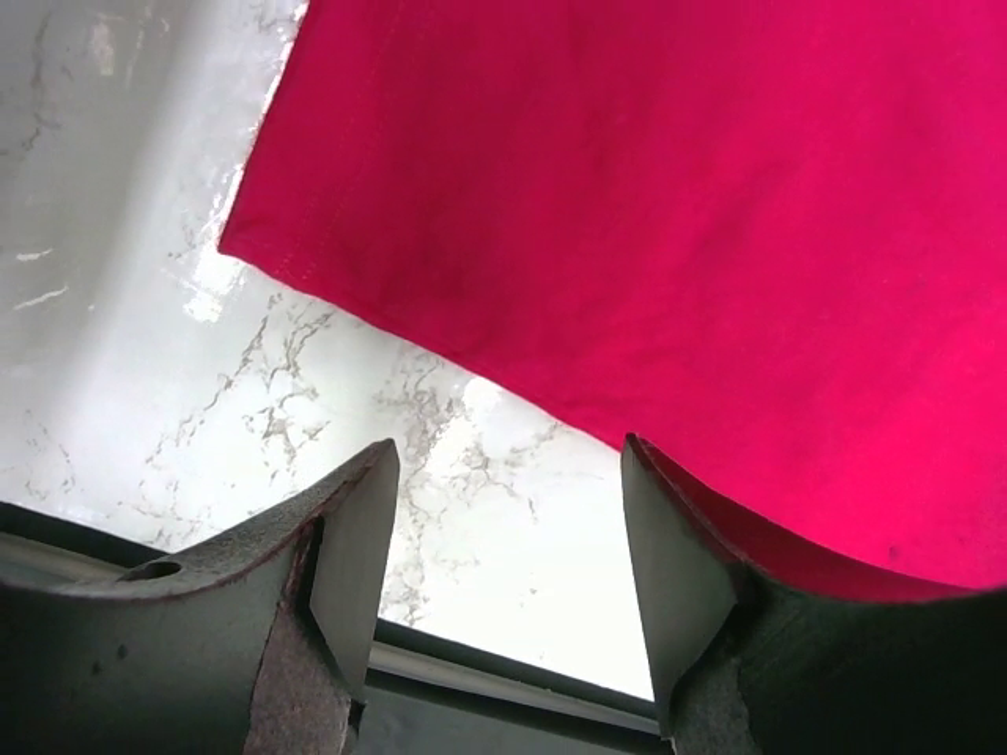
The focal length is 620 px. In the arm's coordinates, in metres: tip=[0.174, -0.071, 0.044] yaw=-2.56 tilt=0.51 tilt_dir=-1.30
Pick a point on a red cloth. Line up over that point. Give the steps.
Red cloth: at (704, 224)
Going straight down, the gripper lands at: (485, 395)
Offset right in the image: about 0.060 m
Offset up in the image: about 0.049 m
Image right, in the arm's axes = (cos(yaw), sin(yaw)) = (cos(-2.56), sin(-2.56)) = (-0.836, -0.549)
Image up, in the arm's axes = (-sin(yaw), cos(yaw)) = (0.549, -0.836)
Move = offset right * image right + offset up * image up = 0.060 * (-0.836, -0.549) + 0.049 * (0.549, -0.836) = (-0.023, -0.074) m
New position = tip + move = (0.174, -0.071) + (-0.023, -0.074) = (0.151, -0.145) m
Distance to move = sqrt((-0.023)^2 + (-0.074)^2) = 0.077 m
Lined up before the move (within 0.02 m)? 0.077 >= 0.02, so no
